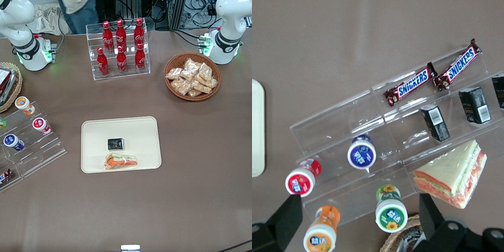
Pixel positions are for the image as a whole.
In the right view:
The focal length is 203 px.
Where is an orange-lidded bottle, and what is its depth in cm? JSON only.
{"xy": [321, 236], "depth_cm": 34.8}
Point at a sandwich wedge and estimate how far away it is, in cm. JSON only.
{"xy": [451, 176], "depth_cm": 33.7}
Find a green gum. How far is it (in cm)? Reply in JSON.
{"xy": [391, 215], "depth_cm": 34.8}
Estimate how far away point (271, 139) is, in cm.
55.7
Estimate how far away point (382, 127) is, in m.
0.555
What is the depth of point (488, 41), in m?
0.526
